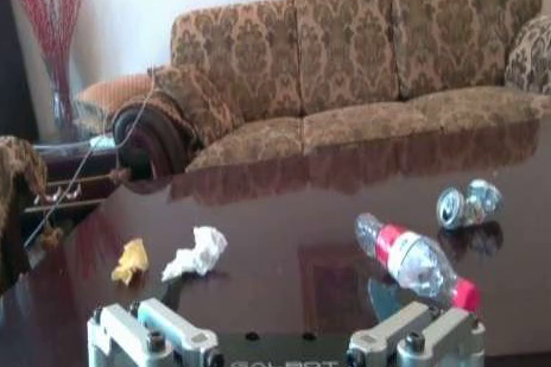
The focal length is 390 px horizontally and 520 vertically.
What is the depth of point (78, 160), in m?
1.841
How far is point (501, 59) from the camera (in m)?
1.971
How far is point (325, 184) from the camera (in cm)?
95.6
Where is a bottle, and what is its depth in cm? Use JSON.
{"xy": [412, 257], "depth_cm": 52.7}
